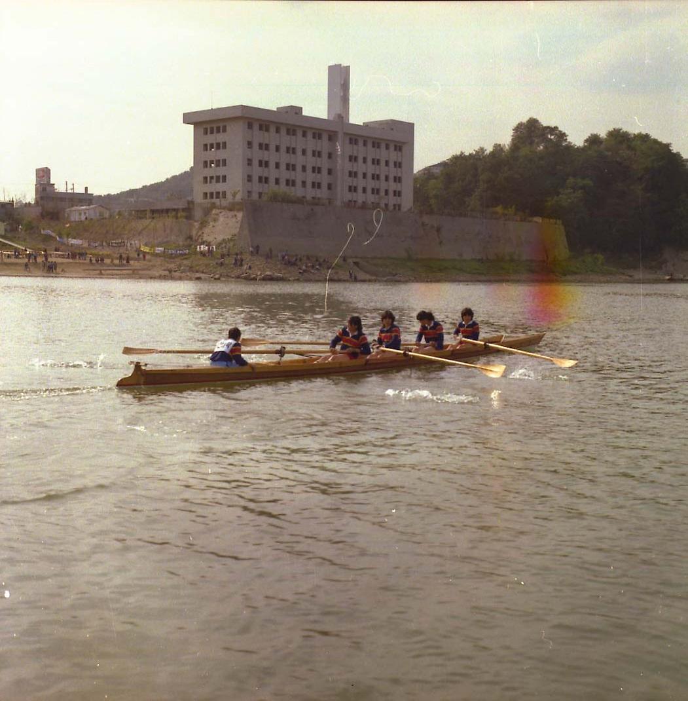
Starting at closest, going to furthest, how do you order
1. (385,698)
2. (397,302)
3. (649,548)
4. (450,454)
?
1. (385,698)
2. (649,548)
3. (450,454)
4. (397,302)

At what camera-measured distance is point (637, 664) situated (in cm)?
644

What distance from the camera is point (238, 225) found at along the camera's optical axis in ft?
262

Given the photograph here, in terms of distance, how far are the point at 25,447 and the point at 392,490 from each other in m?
5.35

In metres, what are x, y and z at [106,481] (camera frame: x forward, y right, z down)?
(10.81, -2.85, 1.57)

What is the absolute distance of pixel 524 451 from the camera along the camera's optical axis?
12945mm

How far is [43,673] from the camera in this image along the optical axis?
6.17 metres

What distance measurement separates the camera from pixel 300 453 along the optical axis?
41.4 ft

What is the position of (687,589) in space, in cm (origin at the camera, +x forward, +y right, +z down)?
(772, 294, 205)

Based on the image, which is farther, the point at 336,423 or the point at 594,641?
the point at 336,423

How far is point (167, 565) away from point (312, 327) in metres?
25.9

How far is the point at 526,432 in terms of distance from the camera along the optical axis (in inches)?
566

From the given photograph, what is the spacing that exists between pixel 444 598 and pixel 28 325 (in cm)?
2680

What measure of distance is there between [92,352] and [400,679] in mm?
19179

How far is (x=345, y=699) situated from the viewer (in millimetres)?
5973

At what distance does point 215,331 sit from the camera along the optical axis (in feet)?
100

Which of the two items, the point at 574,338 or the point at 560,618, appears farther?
the point at 574,338

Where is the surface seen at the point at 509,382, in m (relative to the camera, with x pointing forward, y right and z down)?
(20.23, 3.72, 0.71)

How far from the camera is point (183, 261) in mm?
77312

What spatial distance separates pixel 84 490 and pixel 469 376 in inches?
491

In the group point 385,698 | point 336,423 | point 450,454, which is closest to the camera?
point 385,698

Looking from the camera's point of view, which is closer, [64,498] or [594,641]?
[594,641]

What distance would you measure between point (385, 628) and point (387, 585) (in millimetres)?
811
